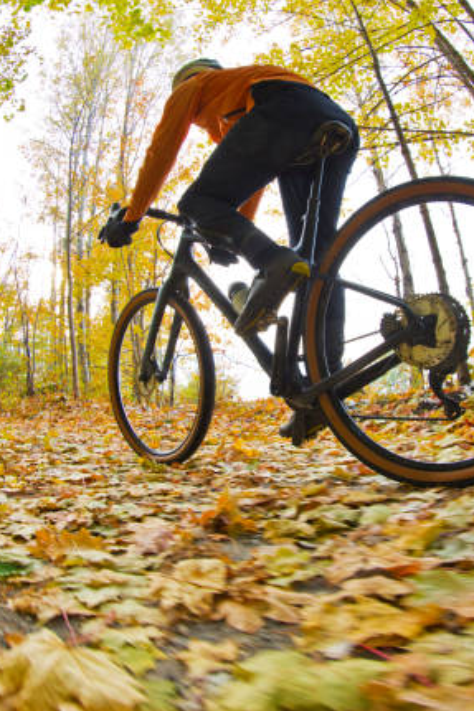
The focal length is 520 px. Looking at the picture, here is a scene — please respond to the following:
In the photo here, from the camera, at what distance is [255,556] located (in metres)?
1.46

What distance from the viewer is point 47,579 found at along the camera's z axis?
1.35m

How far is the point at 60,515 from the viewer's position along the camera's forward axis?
6.66ft

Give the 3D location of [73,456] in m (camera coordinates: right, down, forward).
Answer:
(-1.12, 0.69, 3.73)

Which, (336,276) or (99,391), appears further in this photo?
(99,391)

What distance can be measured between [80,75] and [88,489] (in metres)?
16.8

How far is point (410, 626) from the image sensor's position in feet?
3.10

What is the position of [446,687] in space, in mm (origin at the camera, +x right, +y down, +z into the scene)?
(296, 464, 756)

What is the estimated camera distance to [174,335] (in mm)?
3219

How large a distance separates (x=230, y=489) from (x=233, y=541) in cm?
71

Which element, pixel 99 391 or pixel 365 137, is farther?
pixel 99 391

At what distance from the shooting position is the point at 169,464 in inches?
120

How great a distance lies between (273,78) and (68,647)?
211cm

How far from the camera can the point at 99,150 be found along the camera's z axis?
56.7ft

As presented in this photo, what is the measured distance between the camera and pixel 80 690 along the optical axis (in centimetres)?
83

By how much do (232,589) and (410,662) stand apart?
488mm

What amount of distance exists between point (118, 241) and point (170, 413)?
145 cm

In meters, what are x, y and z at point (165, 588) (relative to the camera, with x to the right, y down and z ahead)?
(-0.16, 0.54, 1.26)

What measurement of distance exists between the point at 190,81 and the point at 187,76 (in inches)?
9.7

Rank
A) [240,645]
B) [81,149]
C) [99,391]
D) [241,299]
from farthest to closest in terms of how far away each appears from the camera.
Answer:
[99,391], [81,149], [241,299], [240,645]

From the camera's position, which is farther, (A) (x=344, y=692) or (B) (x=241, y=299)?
(B) (x=241, y=299)

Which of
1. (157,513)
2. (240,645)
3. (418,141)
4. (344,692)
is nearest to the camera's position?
(344,692)

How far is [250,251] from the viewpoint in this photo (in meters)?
2.19
